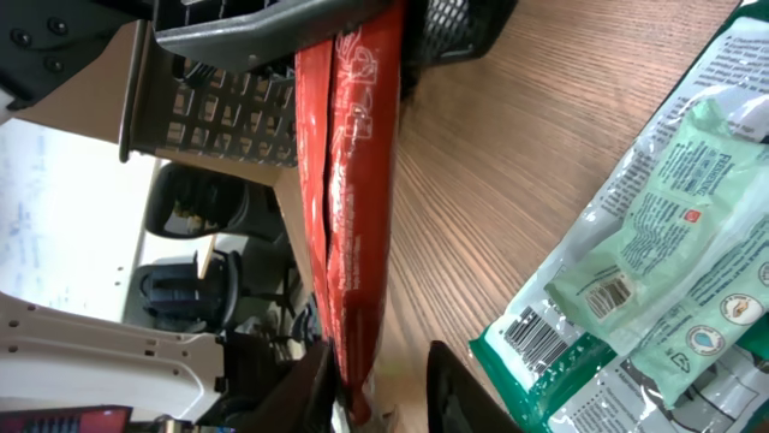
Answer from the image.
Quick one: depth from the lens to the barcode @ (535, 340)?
The camera is 25.5 cm from the barcode @ (535, 340).

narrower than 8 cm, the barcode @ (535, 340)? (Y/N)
Y

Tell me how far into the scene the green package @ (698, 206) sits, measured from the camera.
Roughly 17.4 cm.

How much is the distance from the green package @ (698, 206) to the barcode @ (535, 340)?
Straight line: 12.6 cm.

